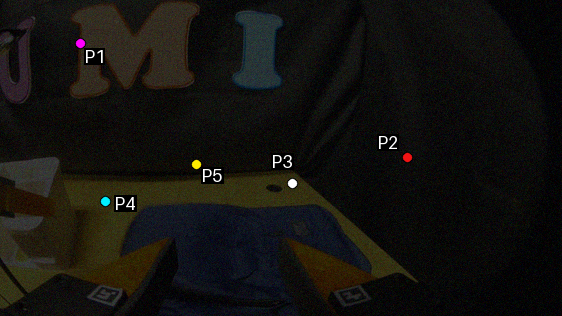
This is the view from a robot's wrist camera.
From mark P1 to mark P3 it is eighty centimetres.
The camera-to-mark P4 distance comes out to forty-two centimetres.
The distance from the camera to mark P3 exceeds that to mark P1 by forty-four centimetres.
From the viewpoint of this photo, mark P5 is sixty-five centimetres away.
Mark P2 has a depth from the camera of eighty-one centimetres.
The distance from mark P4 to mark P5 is thirty-two centimetres.
